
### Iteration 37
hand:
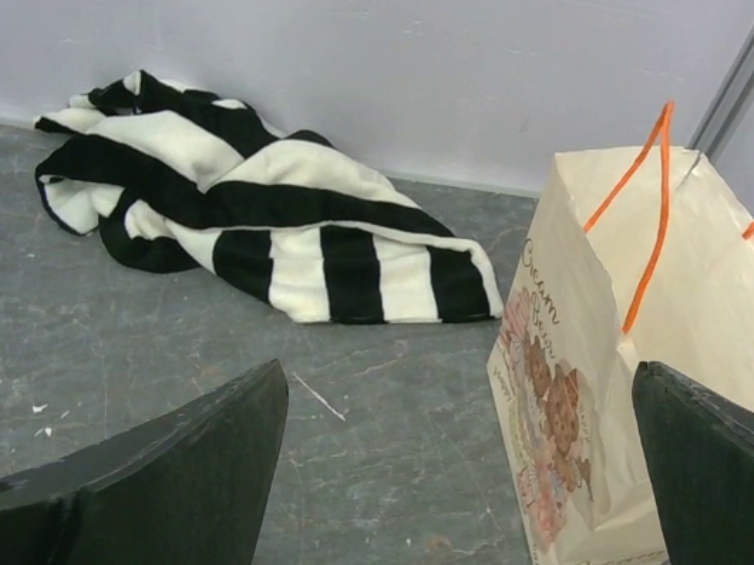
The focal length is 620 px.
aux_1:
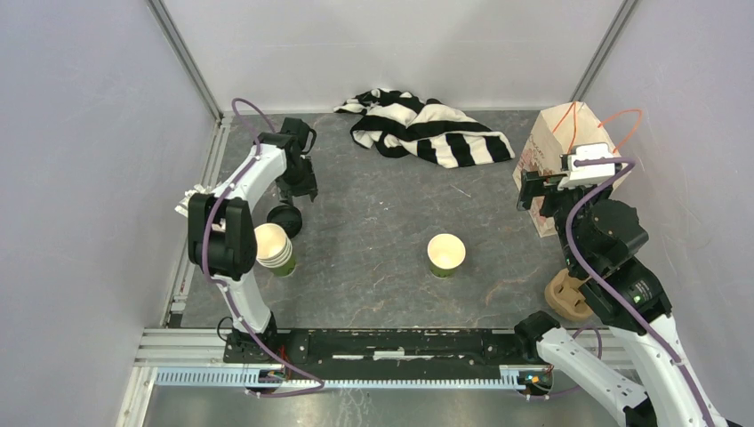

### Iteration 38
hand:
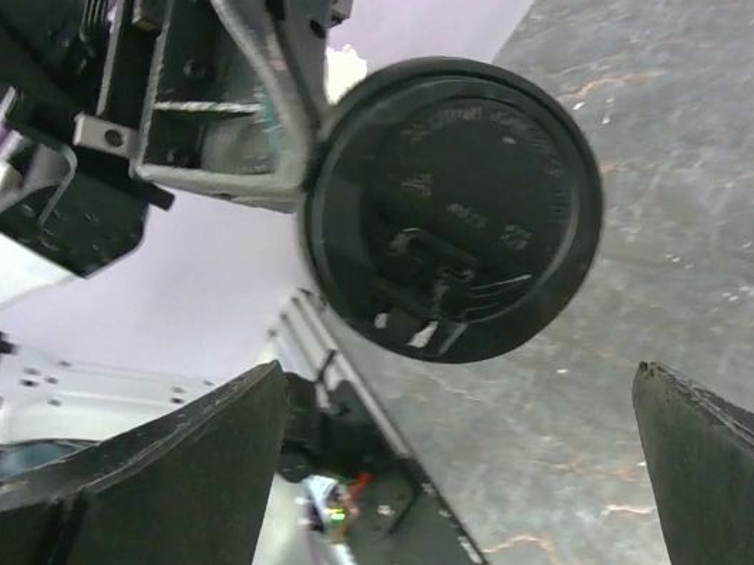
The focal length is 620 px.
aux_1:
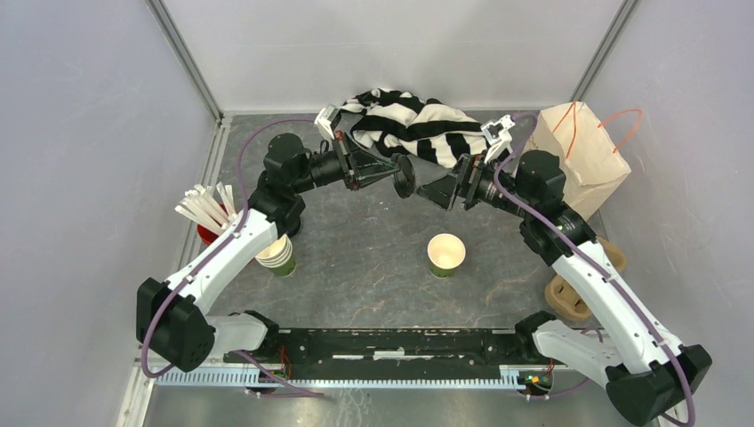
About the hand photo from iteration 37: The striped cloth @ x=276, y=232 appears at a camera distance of 0.65 metres.
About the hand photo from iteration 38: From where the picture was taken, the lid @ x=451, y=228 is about 0.17 metres away.
